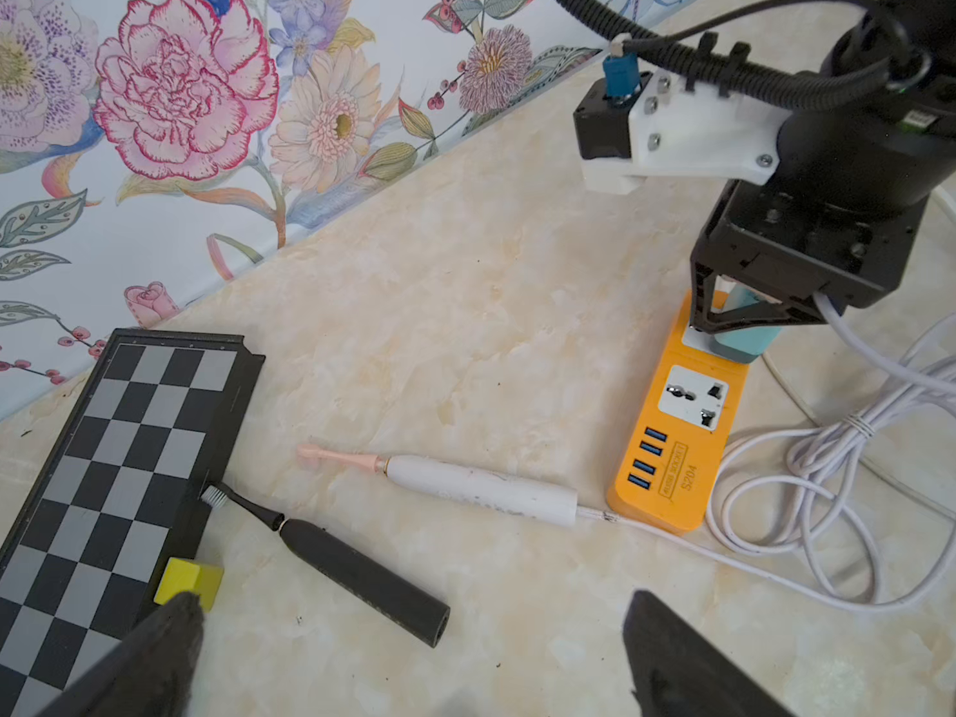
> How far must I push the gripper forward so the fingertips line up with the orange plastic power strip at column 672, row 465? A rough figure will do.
0.15m
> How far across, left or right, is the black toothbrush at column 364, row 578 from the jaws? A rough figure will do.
left by 0.03m
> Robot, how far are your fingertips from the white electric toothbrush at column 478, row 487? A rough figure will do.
0.21m
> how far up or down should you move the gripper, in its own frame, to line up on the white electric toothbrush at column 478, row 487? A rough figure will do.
down by 0.11m
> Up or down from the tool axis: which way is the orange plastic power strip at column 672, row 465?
down
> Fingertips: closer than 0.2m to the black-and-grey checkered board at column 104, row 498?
no
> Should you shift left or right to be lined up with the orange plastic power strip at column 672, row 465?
right
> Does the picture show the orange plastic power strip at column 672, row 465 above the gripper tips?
yes
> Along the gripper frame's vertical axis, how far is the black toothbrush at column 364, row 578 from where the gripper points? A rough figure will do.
down by 0.16m
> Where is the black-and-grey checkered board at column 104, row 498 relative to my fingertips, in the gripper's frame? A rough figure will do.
left by 0.25m, then down by 0.16m, then forward by 0.21m
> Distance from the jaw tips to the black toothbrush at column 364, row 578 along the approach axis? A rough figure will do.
0.14m
